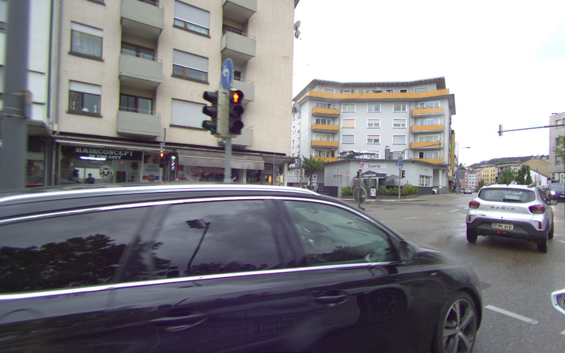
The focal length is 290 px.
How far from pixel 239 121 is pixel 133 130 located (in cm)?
1195

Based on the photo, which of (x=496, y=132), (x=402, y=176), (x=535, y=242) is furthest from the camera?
(x=402, y=176)

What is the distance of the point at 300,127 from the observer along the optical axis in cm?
5565

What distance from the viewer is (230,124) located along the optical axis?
545cm

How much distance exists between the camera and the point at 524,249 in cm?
625

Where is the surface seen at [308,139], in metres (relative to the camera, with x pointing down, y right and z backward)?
(-6.69, 4.33, -52.19)

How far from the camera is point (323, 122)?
51.5 meters

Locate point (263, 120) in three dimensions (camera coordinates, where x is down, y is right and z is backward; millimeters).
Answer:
(-3985, -1501, -20786)

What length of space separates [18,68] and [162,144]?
13429mm

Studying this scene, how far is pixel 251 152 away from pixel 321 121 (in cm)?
3538

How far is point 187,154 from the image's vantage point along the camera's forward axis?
17.1 m

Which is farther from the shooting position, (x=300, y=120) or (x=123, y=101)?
(x=300, y=120)

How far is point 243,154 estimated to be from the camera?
19.5 m

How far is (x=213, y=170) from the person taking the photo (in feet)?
64.1

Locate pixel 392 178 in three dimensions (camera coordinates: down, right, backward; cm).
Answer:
(-1, 1343, -3608)

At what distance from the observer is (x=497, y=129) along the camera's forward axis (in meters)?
24.0

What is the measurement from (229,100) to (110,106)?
13.1m

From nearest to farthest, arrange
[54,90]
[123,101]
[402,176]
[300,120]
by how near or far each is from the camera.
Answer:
[54,90]
[123,101]
[402,176]
[300,120]

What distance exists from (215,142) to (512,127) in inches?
914

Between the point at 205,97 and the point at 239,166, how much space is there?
1458 centimetres

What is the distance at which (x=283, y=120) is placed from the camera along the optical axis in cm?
2172

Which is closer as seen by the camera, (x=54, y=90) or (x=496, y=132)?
(x=54, y=90)

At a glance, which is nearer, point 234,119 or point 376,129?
point 234,119
